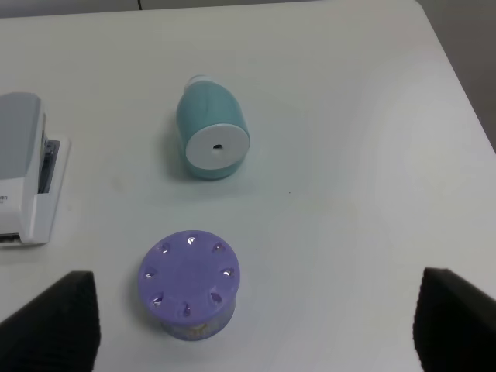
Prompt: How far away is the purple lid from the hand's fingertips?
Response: Roughly 23.2 centimetres.

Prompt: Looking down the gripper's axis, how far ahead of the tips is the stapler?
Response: Roughly 29.2 centimetres.

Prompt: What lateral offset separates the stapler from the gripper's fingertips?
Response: Left by 18.9 centimetres.

